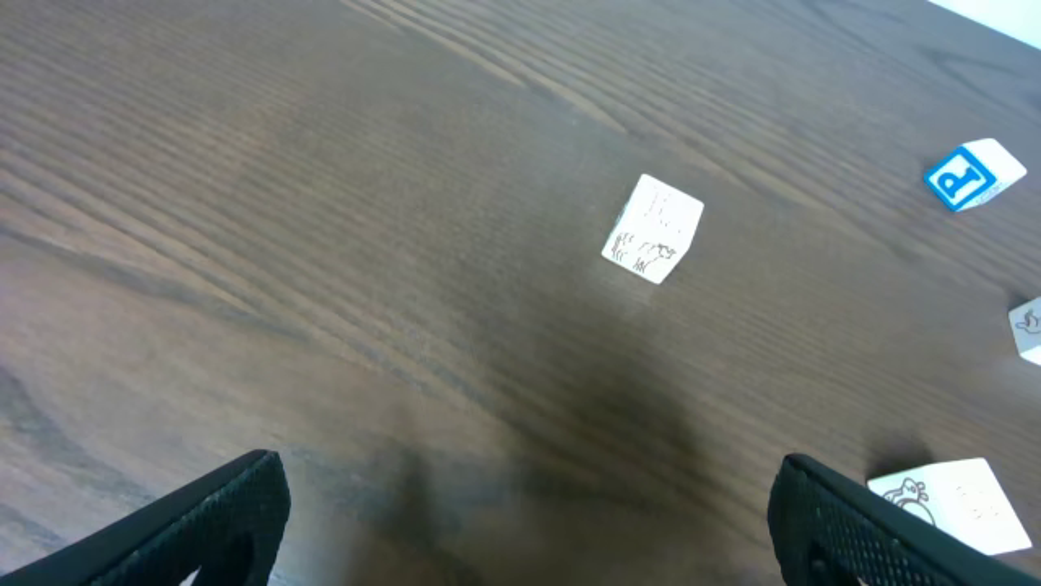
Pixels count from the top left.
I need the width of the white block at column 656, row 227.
about 3.1 centimeters
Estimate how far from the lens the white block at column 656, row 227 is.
about 21.8 centimeters
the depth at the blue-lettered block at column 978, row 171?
about 30.0 centimeters
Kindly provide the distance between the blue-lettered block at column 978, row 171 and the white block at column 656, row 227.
about 22.6 centimeters
